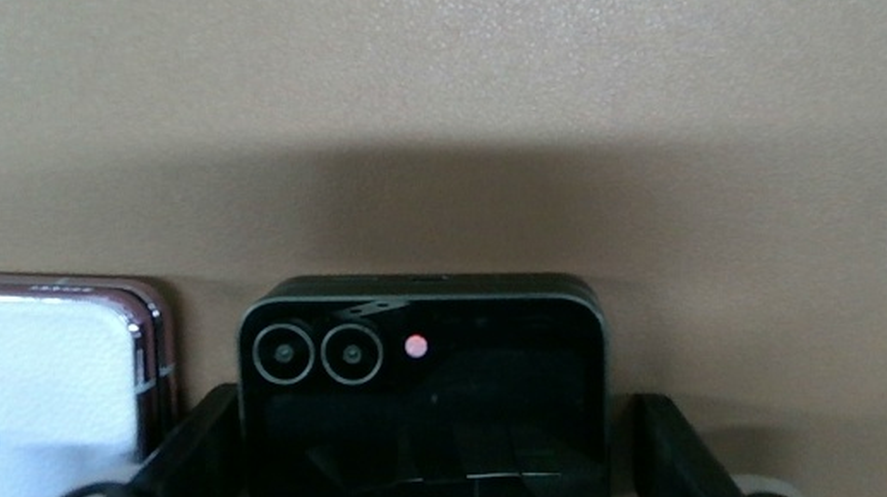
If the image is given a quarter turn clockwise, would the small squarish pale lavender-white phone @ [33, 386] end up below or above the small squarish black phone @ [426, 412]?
Above
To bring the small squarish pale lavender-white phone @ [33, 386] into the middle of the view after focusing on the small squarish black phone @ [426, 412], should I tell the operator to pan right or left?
Left
